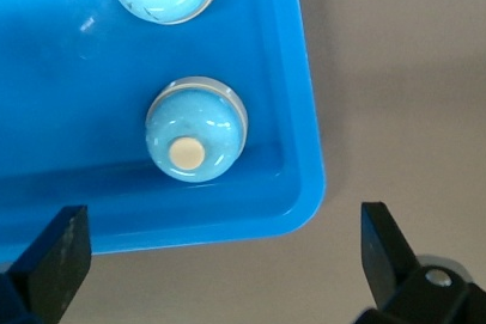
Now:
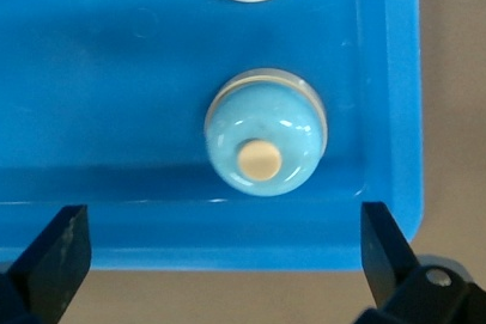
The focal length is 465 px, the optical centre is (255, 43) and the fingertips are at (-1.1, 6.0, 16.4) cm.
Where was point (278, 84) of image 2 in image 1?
[200, 89]
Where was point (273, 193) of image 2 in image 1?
[205, 178]
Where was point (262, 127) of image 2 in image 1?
[187, 126]
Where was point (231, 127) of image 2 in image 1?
[163, 128]
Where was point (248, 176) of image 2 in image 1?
[180, 167]
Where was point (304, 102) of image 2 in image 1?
[223, 102]
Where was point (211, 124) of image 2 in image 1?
[148, 127]
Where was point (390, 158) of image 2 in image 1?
[295, 141]
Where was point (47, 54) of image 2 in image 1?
[7, 80]
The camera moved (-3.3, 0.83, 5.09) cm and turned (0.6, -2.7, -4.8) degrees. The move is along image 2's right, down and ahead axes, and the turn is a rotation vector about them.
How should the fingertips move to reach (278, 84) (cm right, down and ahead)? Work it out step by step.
Match in image 1: (200, 89)
Lens distortion: small
Without the rotation = (200, 89) rotated by (-0.6, 2.7, 4.8) degrees = (218, 90)
Parallax in x = 218 − 278 = -60 px
Pixels from centre = 218 − 255 = -37 px
Depth = (focal length × move right − pixels from centre × move ahead) / parallax = (465 × (-3.3) − (-37) × 5.09) / (-60) = (-1534.5 − (-188.33)) / (-60) = -1346.17 / (-60) = 22.4 cm
Right of the camera = (x − centre x) × depth / focal length = (278 − 255) × 22.4 / 465 = 1.1 cm
Down from the camera = (y − centre y) × depth / focal length = (84 − 43) × 22.4 / 465 = 2.0 cm
From the fingertips = (right, down, depth) − fingertips = (1.1, 2.0, 22.4) − (-1.1, 6.0, 16.4) = (2.2, -4.0, 6.0) cm
Between the fingers? no
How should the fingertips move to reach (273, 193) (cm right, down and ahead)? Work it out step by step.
Match in image 1: (205, 178)
Lens distortion: small
Without the rotation = (205, 178) rotated by (-0.6, 2.7, 4.8) degrees = (216, 179)
Parallax in x = 216 − 273 = -57 px
Pixels from centre = 216 − 255 = -39 px
Depth = (focal length × move right − pixels from centre × move ahead) / parallax = (465 × (-3.3) − (-39) × 5.09) / (-57) = (-1534.5 − (-198.51)) / (-57) = -1335.99 / (-57) = 23.4 cm
Right of the camera = (x − centre x) × depth / focal length = (273 − 255) × 23.4 / 465 = 0.9 cm
Down from the camera = (y − centre y) × depth / focal length = (193 − 43) × 23.4 / 465 = 7.5 cm
From the fingertips = (right, down, depth) − fingertips = (0.9, 7.5, 23.4) − (-1.1, 6.0, 16.4) = (2.0, 1.5, 7.0) cm
Between the fingers? no
